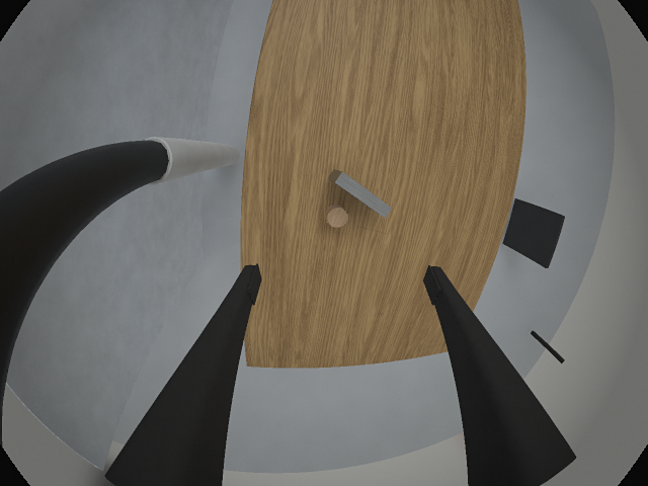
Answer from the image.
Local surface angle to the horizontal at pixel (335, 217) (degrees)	0
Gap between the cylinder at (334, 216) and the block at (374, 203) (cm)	2.9
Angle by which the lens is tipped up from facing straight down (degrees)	23
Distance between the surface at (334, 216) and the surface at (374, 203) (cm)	7.7
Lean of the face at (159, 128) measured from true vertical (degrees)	0
